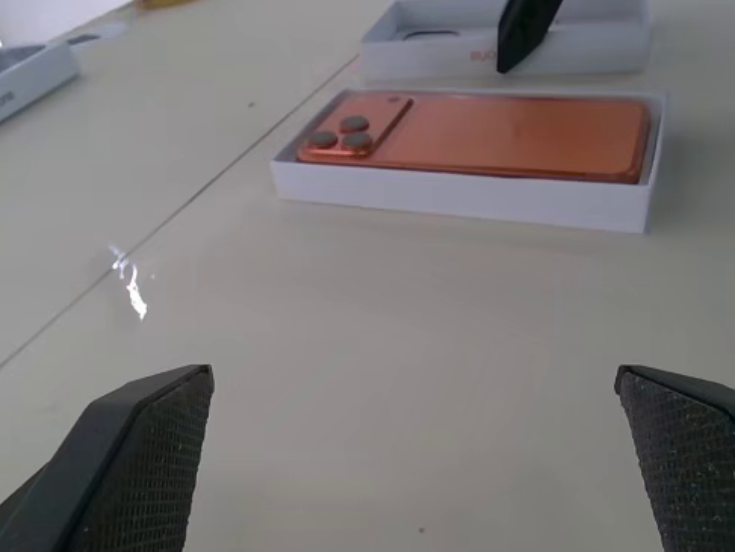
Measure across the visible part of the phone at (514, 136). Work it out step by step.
Physical size ≈ 16.0 cm
Edges: (314, 130), (648, 141)
Apparent size = √((648 − 314)² + (141 − 130)²) = 334 px
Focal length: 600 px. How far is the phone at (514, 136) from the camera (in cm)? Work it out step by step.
Depth = focal length × physical size ÷ apparent size = 600 × 16.0 ÷ 334 = 28.7 cm
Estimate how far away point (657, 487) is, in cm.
9.1
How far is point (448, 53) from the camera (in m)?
0.38
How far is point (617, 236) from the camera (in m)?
0.24
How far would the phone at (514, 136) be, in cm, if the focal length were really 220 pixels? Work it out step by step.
Depth = focal length × physical size ÷ apparent size = 220 × 16.0 ÷ 334 = 10.5 cm
